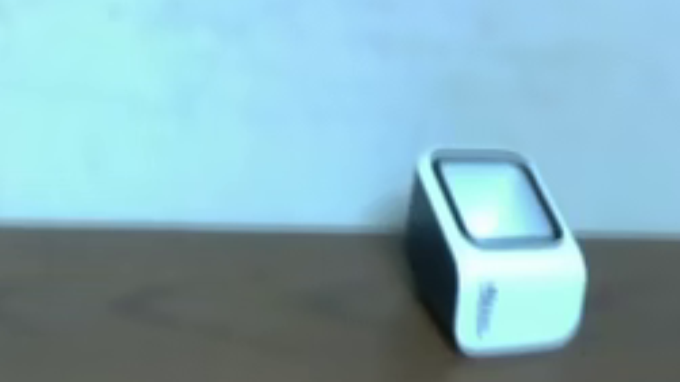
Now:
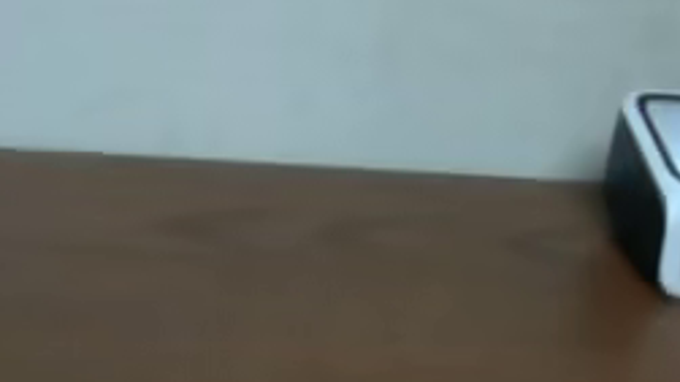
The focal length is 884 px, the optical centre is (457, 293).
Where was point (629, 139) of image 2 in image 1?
[425, 199]
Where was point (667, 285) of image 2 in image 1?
[464, 345]
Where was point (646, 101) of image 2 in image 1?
[439, 163]
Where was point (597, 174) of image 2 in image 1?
[400, 227]
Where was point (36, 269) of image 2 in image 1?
out of view
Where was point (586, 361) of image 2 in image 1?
out of view
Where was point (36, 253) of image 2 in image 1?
out of view
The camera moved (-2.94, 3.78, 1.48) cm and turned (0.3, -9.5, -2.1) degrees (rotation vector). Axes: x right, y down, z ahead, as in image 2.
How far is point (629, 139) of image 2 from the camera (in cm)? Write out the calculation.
Match in image 1: (425, 199)
Lens distortion: small
With the camera's turn undone = (425, 199) rotated by (-0.3, 9.5, 2.1) degrees = (576, 205)
Parallax in y = 205 - 139 = 66 px
Pixels from centre = 205 - 293 = -88 px
Depth = (focal length * move down - pixels from centre * move ahead) / parallax = (884 * 3.78 - (-88) * 1.48) / 66 = (3341.52 - (-130.24)) / 66 = 3471.76 / 66 = 52.6 cm
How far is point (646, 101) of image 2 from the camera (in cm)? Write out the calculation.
Match in image 1: (439, 163)
Lens distortion: small
With the camera's turn undone = (439, 163) rotated by (-0.3, 9.5, 2.1) degrees = (591, 168)
Parallax in y = 168 - 101 = 67 px
Pixels from centre = 168 - 293 = -125 px
Depth = (focal length * move down - pixels from centre * move ahead) / parallax = (884 * 3.78 - (-125) * 1.48) / 67 = (3341.52 - (-185)) / 67 = 3526.52 / 67 = 52.6 cm
